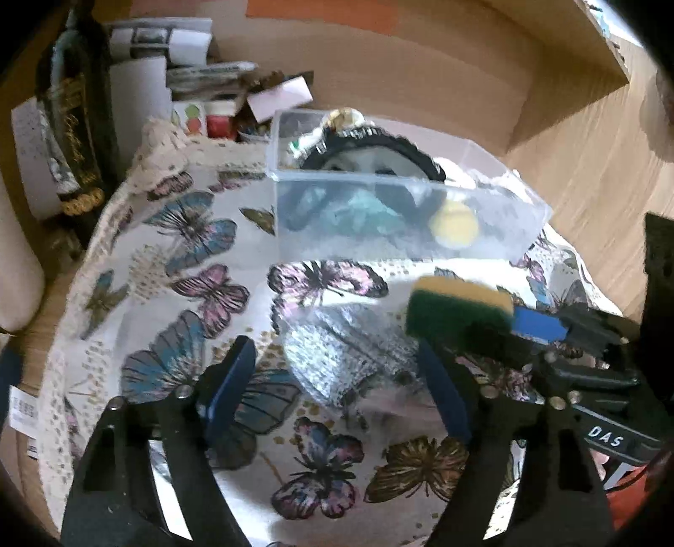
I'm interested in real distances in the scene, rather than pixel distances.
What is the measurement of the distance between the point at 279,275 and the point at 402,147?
0.123m

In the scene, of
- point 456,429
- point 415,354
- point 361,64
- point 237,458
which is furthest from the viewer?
point 361,64

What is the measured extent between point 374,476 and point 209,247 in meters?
0.183

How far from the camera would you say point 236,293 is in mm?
156

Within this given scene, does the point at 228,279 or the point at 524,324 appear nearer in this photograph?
the point at 524,324

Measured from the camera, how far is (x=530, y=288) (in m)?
0.211

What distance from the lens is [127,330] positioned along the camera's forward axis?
0.356 feet

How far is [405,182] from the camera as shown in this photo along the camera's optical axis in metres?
0.145

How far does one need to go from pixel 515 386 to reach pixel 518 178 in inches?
8.54

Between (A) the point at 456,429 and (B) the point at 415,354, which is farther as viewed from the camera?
(B) the point at 415,354

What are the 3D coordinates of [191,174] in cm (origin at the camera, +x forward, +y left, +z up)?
(23.5, 15.7, 10.6)

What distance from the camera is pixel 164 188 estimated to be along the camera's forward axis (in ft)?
0.710

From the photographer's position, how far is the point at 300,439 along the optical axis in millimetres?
101

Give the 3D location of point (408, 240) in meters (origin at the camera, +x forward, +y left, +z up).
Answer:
(0.186, -0.053, 0.024)

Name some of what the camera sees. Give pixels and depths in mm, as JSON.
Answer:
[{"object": "butterfly tablecloth", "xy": [168, 269], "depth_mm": 157}, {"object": "grey knitted cloth", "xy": [354, 353], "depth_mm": 132}]

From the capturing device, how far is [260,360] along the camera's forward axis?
12.8 cm

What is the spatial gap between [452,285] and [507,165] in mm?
483

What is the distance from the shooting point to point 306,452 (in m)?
0.097
